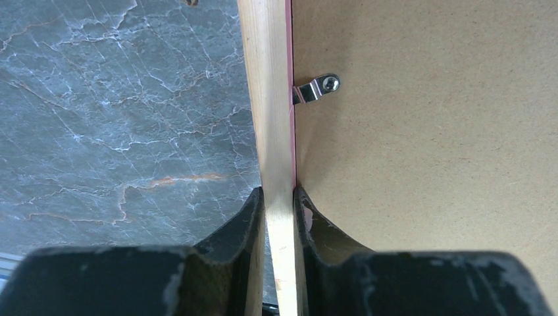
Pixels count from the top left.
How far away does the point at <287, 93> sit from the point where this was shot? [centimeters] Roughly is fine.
12
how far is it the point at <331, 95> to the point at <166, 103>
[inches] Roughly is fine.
3
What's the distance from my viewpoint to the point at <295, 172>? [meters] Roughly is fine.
0.15
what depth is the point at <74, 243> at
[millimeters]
257
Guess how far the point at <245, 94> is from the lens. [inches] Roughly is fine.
5
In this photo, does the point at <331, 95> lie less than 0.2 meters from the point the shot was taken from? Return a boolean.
True
